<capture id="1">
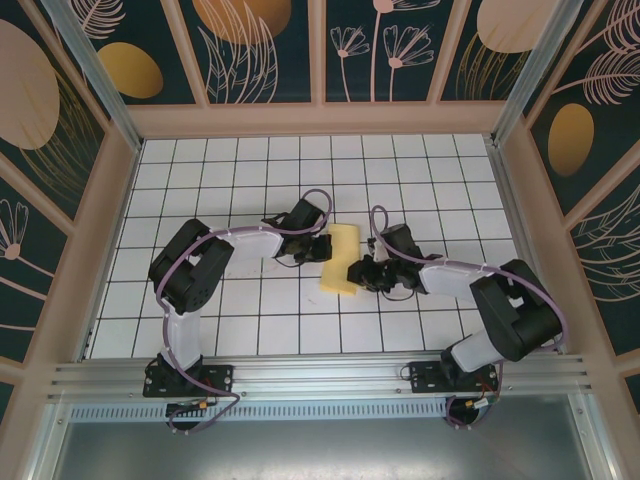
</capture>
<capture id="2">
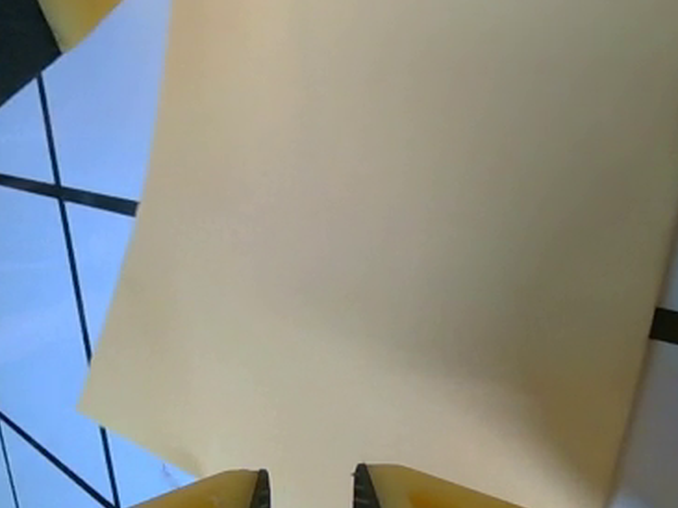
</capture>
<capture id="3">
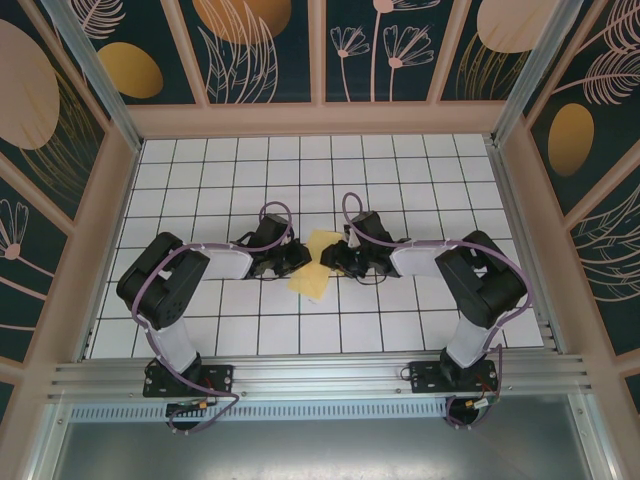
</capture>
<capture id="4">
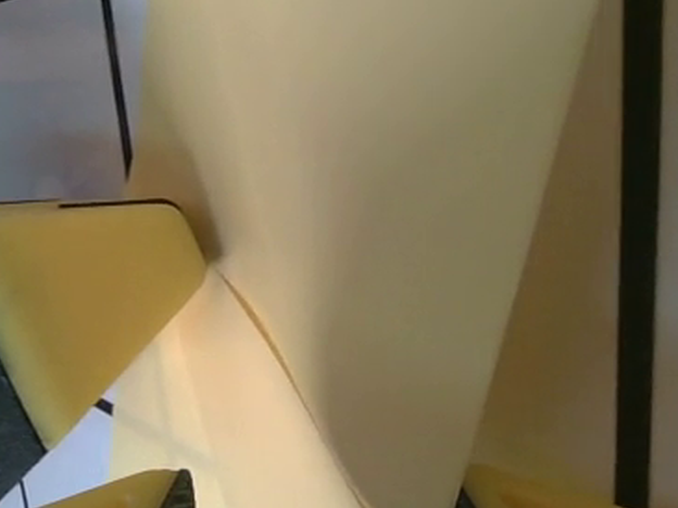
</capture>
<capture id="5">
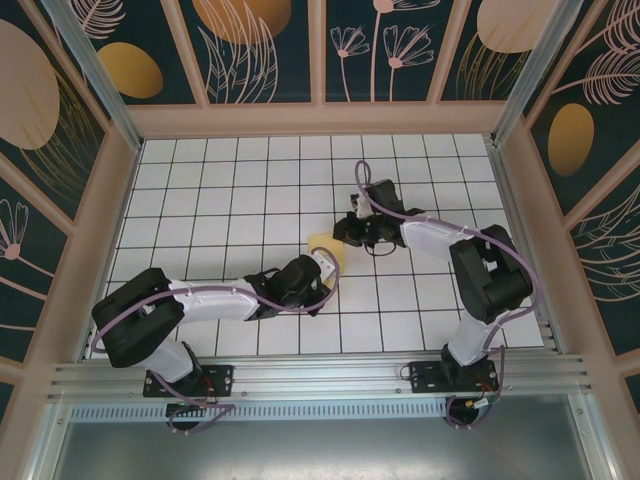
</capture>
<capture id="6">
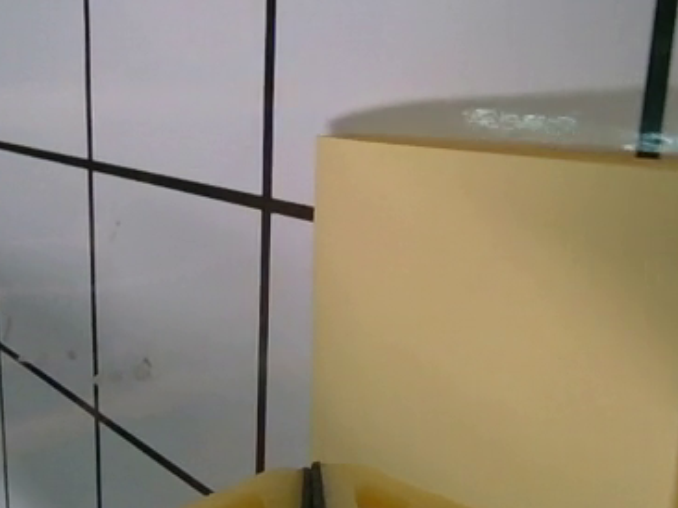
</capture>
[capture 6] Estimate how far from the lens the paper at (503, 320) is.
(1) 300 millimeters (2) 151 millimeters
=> 2
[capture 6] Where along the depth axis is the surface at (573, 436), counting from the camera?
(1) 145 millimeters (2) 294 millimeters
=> 1
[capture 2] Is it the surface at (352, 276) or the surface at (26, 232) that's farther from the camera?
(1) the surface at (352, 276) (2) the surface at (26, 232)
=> 2
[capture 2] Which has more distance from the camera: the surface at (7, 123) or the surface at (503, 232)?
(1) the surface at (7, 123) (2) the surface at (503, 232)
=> 1
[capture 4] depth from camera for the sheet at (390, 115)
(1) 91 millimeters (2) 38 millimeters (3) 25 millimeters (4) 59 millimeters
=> 1
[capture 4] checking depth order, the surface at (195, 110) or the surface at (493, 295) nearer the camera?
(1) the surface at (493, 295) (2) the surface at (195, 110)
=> 1
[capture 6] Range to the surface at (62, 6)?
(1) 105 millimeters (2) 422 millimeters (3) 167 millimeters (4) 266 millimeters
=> 4
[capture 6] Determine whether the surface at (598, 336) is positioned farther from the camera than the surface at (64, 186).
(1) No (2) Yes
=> 1
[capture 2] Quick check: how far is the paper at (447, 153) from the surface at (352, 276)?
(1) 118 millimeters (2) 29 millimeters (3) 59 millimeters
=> 2
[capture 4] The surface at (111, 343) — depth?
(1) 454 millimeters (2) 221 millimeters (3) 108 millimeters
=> 3
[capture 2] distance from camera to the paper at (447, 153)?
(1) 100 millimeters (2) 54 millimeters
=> 1
